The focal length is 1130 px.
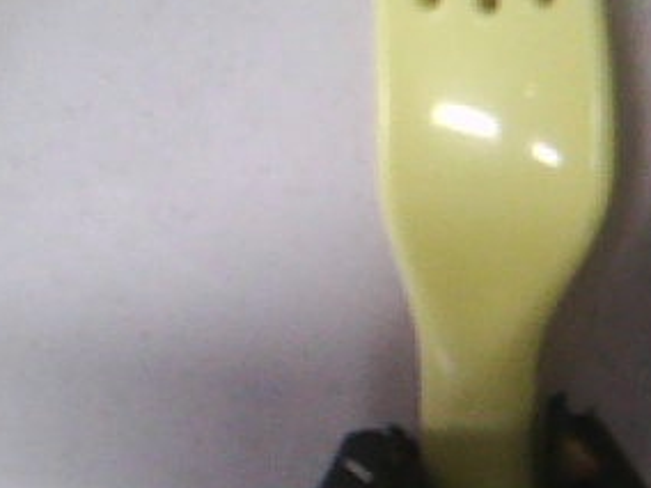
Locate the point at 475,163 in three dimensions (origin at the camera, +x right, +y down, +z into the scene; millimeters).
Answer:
(15, -8, 114)

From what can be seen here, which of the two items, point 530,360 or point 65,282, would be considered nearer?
point 530,360

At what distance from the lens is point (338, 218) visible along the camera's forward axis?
5.01 inches

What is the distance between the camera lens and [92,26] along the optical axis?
0.417 ft

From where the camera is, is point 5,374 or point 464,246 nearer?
point 464,246

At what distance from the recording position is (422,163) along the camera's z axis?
115mm

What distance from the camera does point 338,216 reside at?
0.417ft

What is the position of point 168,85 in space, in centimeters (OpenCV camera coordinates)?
(-1.7, -1.8, 12.7)

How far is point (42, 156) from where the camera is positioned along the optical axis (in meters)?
0.131

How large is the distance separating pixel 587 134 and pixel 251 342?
1.83 inches

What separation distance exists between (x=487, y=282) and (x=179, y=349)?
0.040m

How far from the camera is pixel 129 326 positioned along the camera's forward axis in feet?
0.441

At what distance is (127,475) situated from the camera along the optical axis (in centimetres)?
13.9

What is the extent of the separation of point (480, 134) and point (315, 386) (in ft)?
0.122

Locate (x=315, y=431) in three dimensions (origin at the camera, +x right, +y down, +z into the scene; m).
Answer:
(-0.001, 0.022, 0.134)

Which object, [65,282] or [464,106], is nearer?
[464,106]

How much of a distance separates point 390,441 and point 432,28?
0.042m

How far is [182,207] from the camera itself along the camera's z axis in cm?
13.0

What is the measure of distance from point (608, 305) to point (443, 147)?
2.5 cm

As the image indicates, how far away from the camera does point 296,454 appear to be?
0.135m

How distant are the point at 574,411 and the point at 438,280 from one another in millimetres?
23
